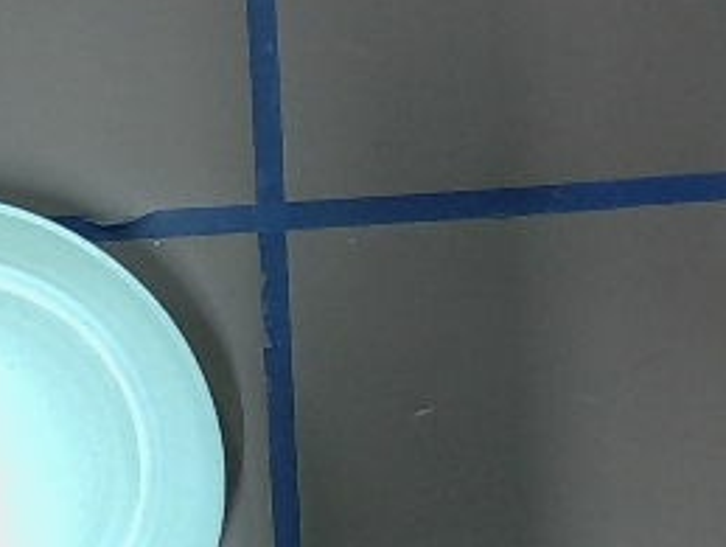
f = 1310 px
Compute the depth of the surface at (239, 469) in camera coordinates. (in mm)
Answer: Maybe 467 millimetres.
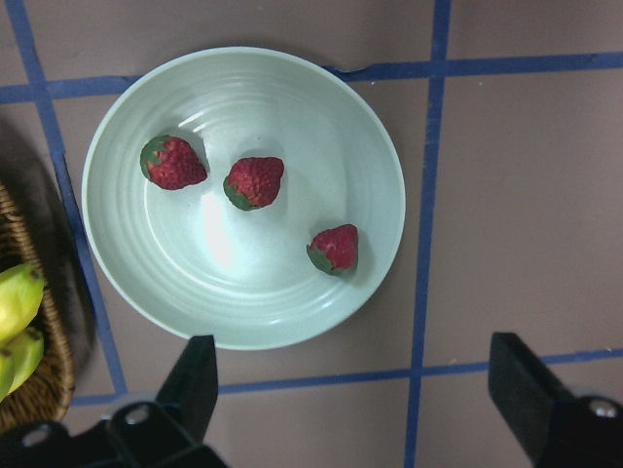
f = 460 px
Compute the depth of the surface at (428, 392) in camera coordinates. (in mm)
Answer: Maybe 382 millimetres.
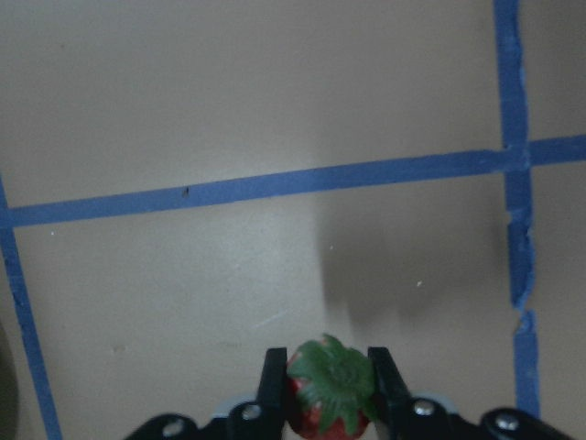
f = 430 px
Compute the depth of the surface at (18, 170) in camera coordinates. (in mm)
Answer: Maybe 204 millimetres.
